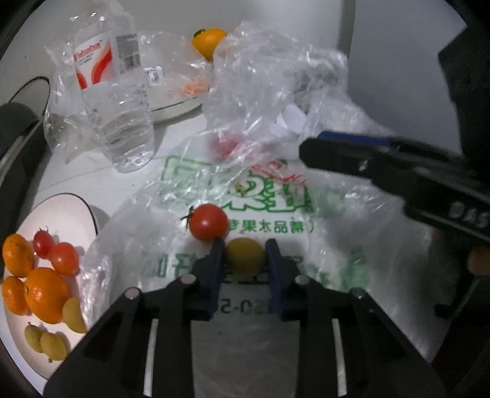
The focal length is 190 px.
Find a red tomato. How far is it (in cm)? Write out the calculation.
Location: (208, 222)
Endpoints: (191, 234), (223, 211)
Size in pixels = sqrt((223 - 191)^2 + (234 - 211)^2) = 39 px
True size ≈ 2.7 cm
Depth = focal length * true size / size in pixels = 190 * 2.7 / 39 = 13.2 cm
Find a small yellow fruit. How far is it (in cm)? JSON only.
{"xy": [245, 257], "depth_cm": 10.8}
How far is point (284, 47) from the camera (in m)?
0.127
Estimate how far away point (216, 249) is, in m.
0.104
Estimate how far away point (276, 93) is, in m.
0.149
